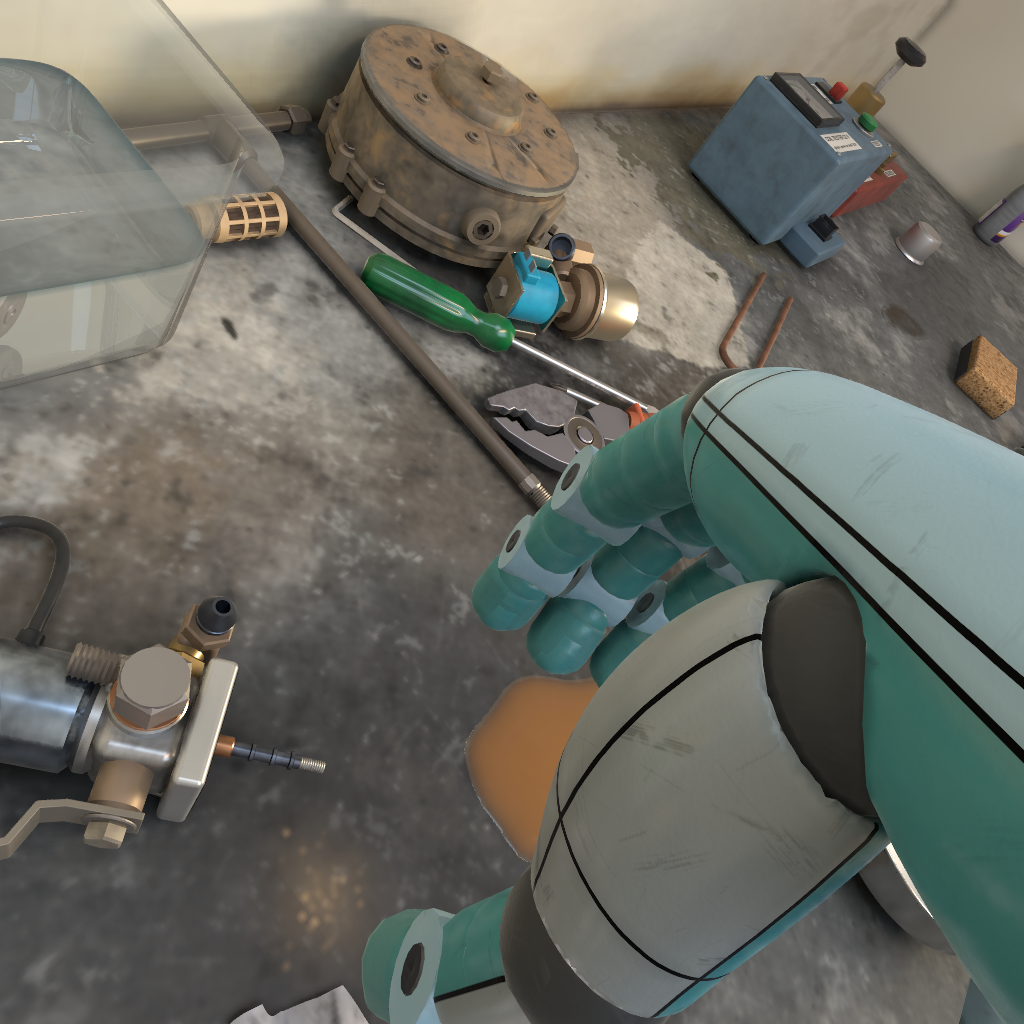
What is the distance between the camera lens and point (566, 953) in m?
0.101

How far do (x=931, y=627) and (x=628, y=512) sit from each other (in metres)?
0.106

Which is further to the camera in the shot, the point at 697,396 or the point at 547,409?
the point at 547,409

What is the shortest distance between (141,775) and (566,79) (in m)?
0.693

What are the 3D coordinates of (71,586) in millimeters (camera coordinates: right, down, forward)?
(-168, 28, 303)

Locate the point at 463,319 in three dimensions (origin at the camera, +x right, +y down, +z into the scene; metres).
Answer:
(-0.030, -0.118, 0.485)

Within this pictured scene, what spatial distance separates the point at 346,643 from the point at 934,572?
299mm

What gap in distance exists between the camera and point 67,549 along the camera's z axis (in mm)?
290

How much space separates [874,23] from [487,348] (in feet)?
3.417

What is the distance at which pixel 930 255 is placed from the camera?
113.7cm

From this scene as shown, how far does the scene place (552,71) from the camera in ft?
2.288

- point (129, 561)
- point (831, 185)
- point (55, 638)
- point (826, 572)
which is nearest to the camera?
point (826, 572)

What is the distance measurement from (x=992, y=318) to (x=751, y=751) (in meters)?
1.265

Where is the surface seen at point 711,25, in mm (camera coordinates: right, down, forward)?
(207, -506, 824)

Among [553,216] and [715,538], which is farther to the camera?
[553,216]

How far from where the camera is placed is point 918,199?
1.276 meters

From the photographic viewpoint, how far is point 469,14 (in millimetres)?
567

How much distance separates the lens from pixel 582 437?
47.8cm

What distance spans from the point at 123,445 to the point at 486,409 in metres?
0.205

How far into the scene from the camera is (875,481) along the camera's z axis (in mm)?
90

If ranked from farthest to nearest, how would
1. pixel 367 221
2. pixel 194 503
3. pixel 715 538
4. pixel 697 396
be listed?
pixel 367 221 → pixel 194 503 → pixel 697 396 → pixel 715 538

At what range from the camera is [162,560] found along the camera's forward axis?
0.326 meters
